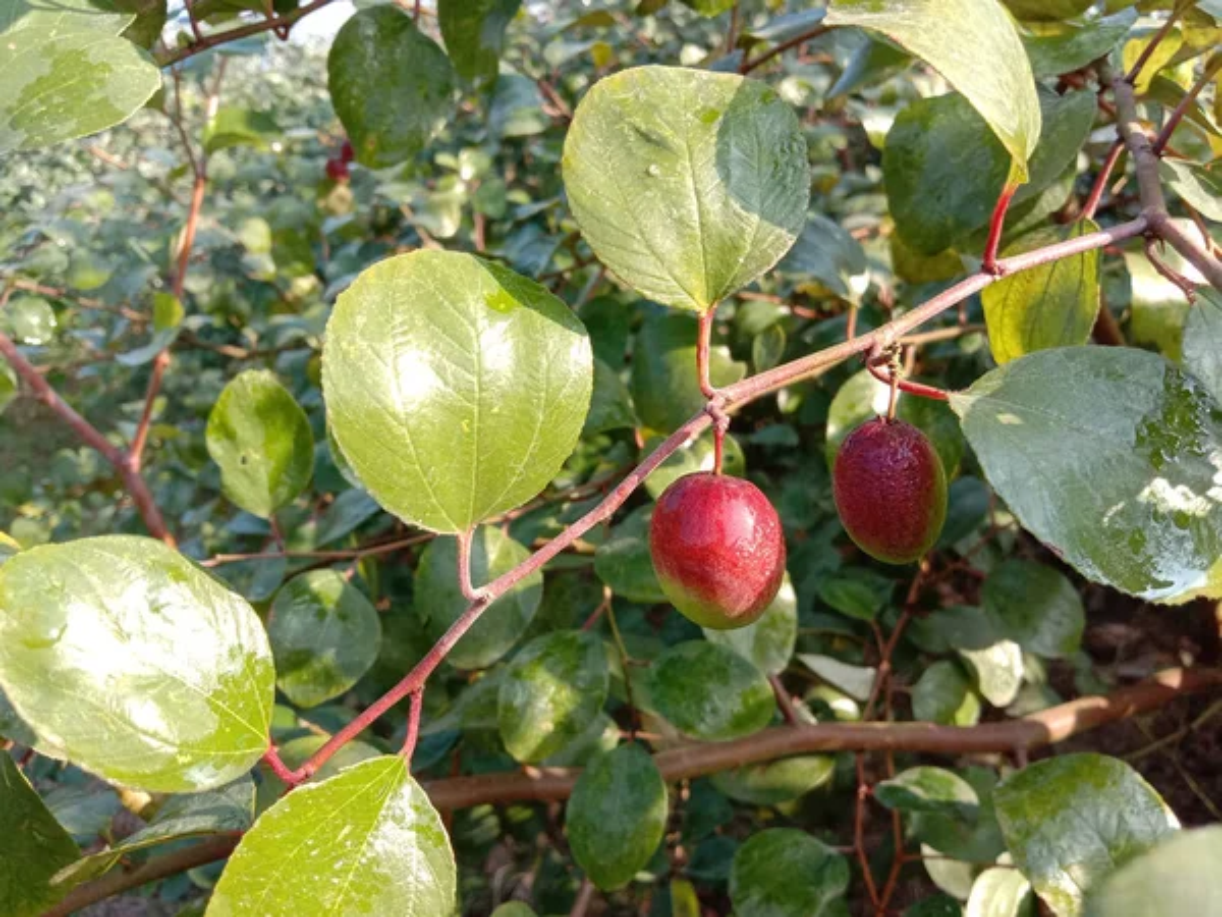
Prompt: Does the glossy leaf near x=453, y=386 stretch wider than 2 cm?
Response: Yes

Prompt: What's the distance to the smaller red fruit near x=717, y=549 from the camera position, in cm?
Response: Approx. 29.5 cm

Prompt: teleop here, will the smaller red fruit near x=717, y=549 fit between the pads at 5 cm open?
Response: Yes

